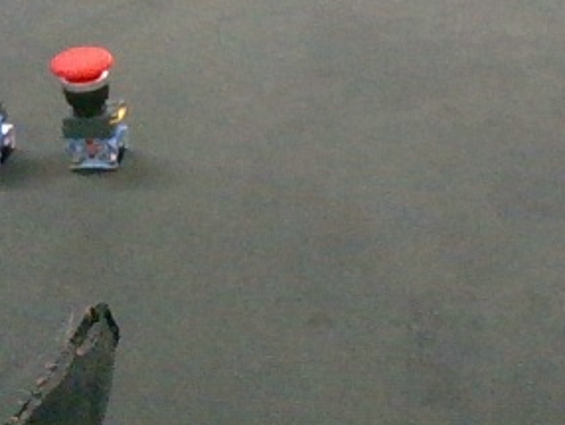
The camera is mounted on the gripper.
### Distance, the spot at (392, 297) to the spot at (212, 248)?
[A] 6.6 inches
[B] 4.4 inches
B

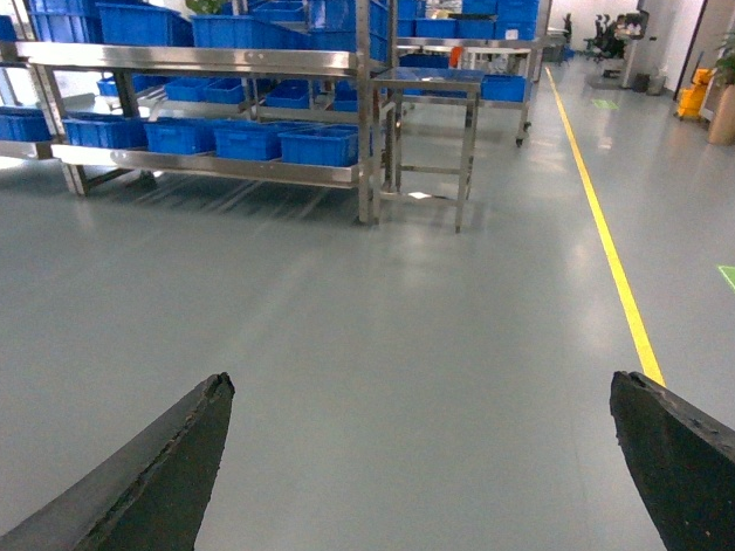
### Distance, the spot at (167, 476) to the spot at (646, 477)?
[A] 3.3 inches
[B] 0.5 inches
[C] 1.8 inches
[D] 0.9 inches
A

